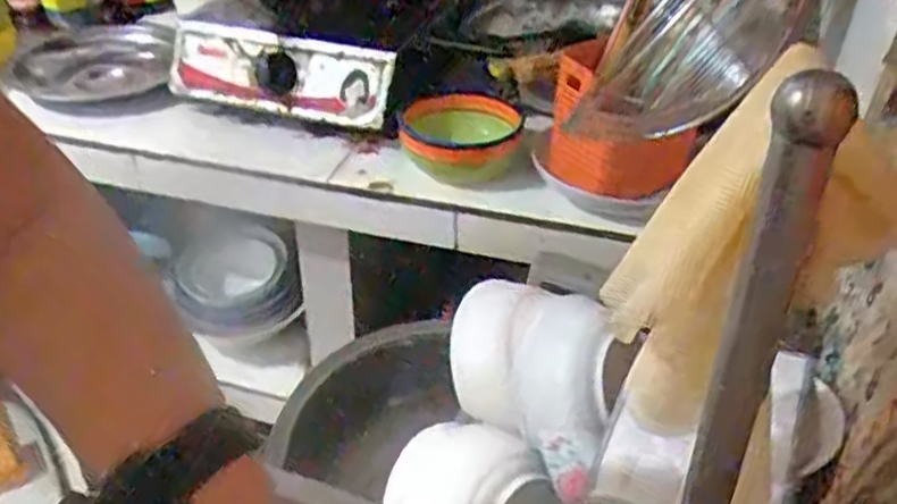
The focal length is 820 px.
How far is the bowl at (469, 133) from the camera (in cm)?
90.3
